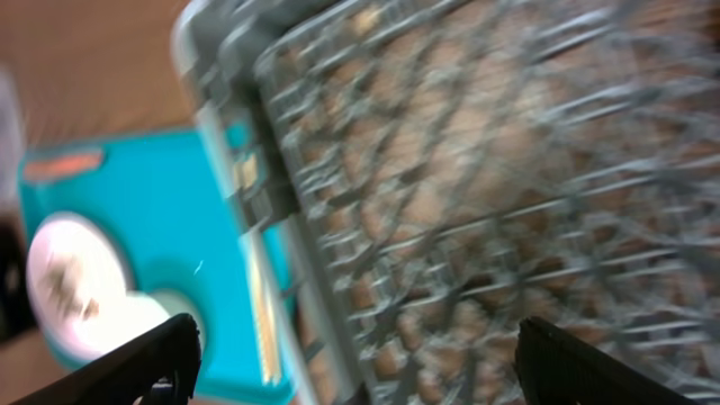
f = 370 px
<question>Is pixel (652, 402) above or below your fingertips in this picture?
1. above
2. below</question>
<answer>2.</answer>
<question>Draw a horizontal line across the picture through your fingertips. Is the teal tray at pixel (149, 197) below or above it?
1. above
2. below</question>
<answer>1.</answer>
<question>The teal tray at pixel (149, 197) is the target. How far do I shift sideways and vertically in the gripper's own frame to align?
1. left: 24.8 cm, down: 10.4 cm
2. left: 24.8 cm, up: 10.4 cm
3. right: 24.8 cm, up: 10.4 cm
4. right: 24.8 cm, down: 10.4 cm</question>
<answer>1.</answer>
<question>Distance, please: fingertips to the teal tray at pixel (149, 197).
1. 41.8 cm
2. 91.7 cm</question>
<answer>1.</answer>
